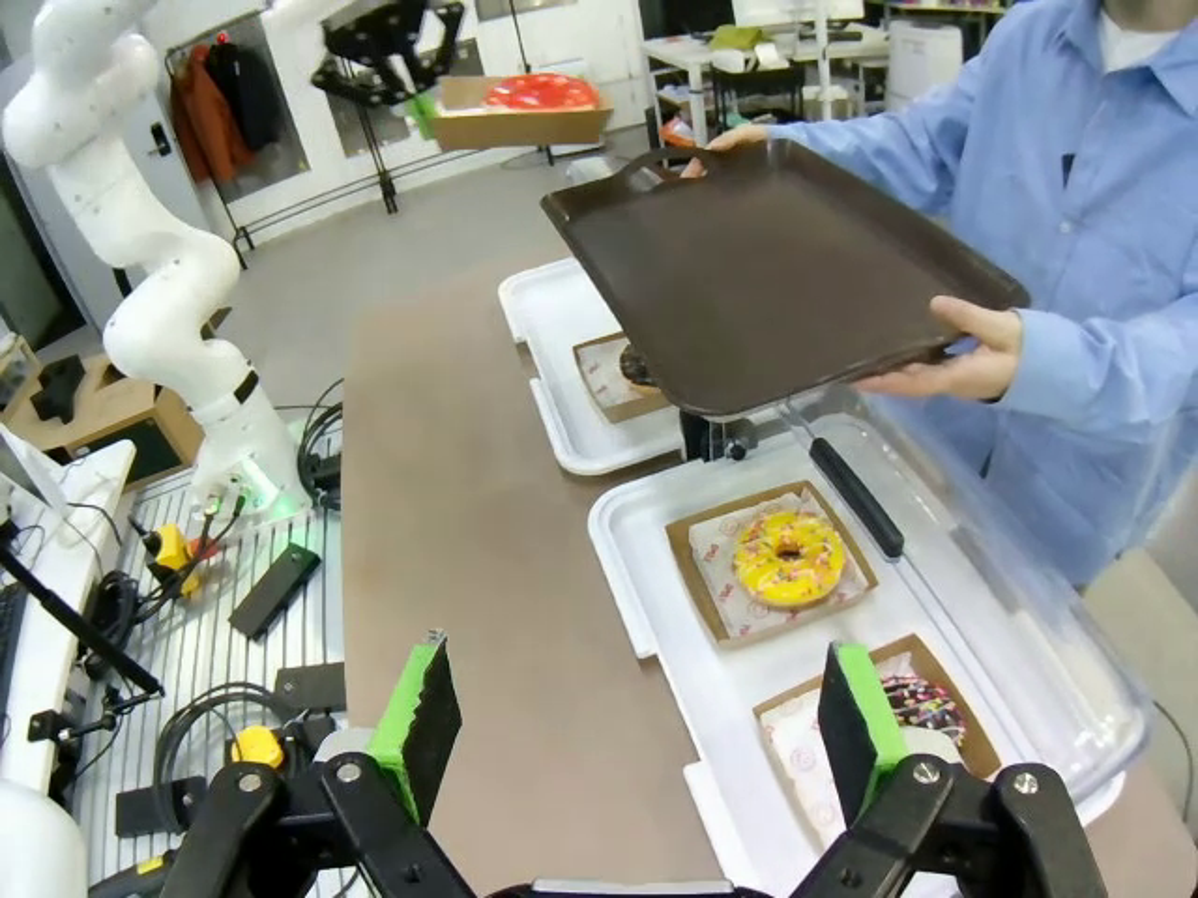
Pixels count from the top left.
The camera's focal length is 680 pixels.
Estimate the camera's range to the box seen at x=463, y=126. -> approximately 45.8 centimeters
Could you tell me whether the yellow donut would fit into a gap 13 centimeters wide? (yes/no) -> yes
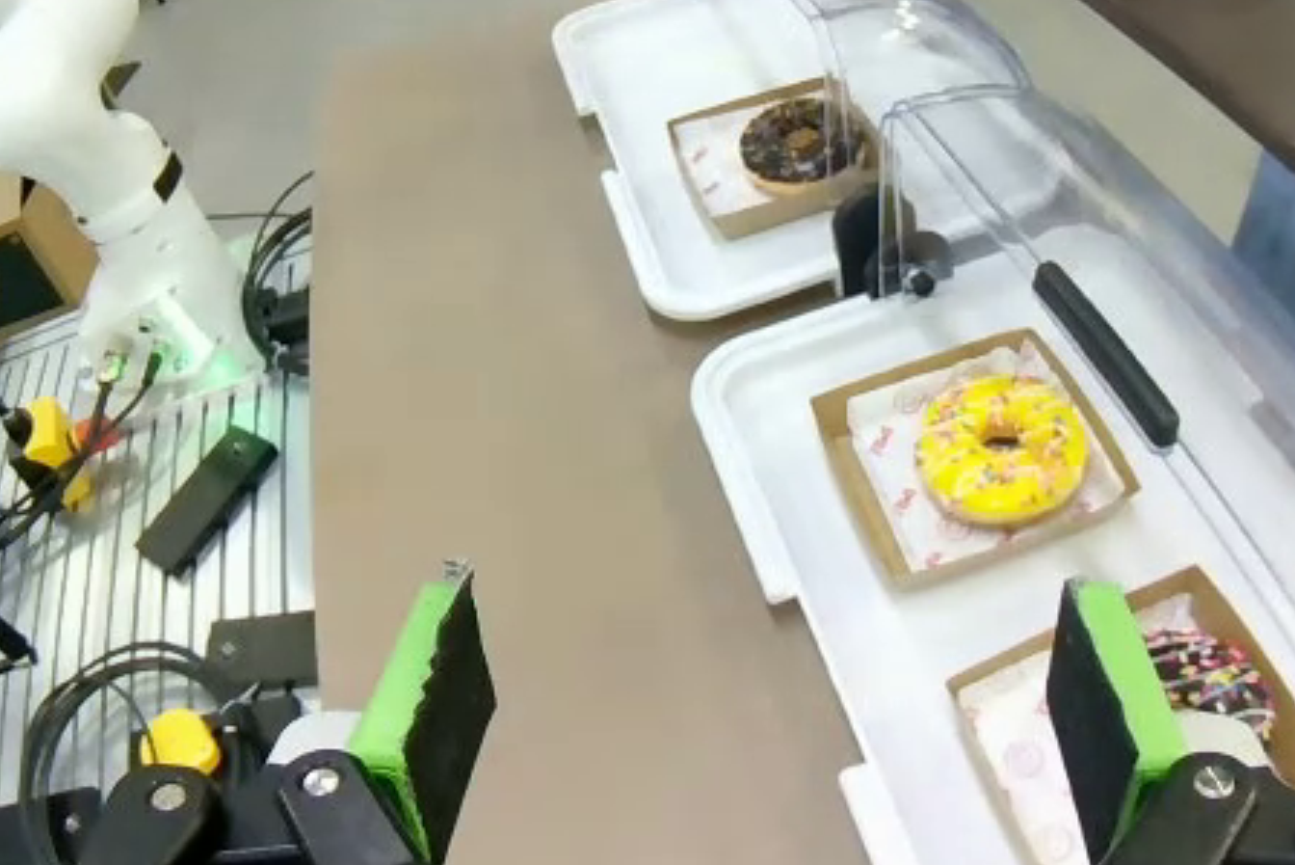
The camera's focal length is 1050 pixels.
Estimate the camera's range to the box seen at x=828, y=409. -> approximately 59.5 centimeters
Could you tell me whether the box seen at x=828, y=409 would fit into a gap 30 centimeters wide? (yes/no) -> yes
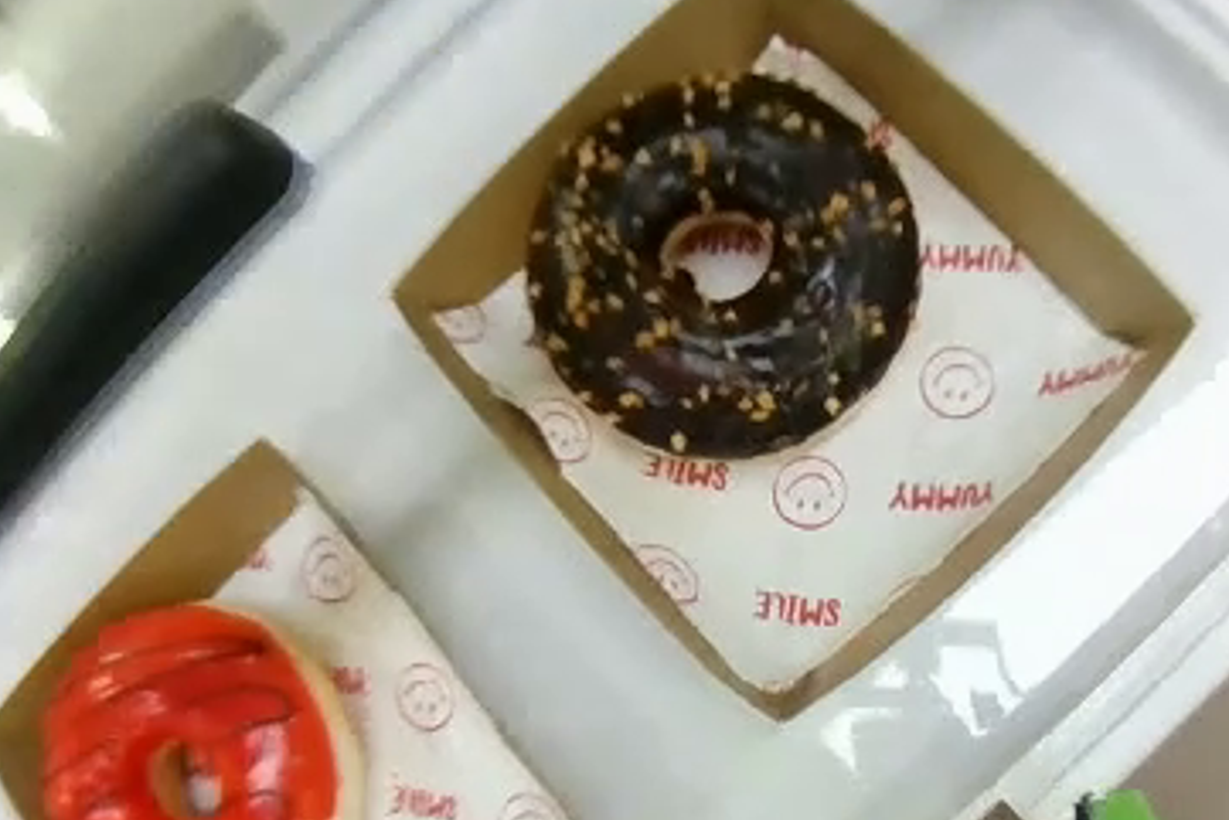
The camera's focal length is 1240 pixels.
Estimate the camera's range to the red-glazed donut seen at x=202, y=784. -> approximately 31.3 centimeters
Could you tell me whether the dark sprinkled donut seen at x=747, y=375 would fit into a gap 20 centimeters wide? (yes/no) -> yes
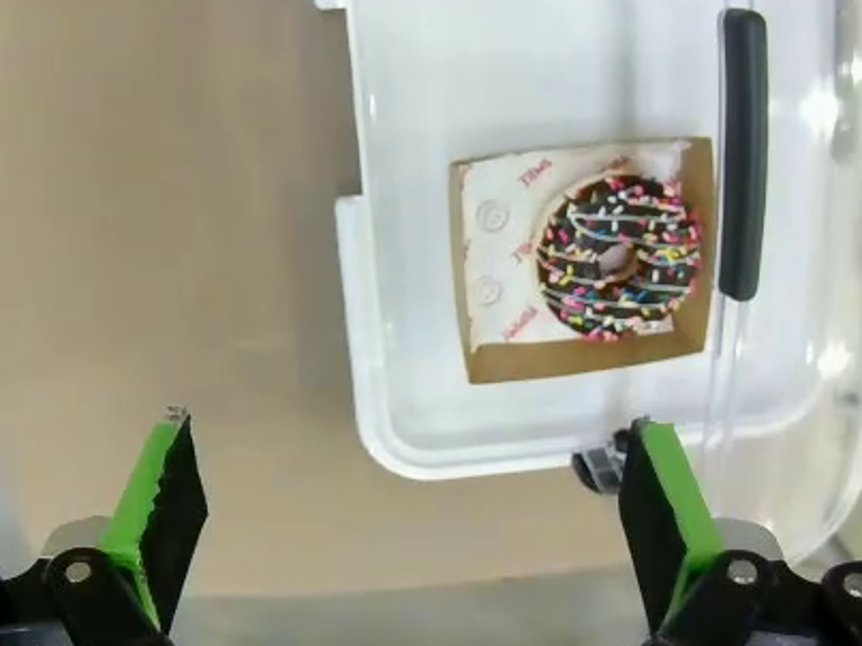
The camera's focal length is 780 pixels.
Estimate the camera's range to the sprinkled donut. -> approximately 40.5 centimeters
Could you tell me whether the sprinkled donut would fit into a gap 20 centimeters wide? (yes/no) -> yes
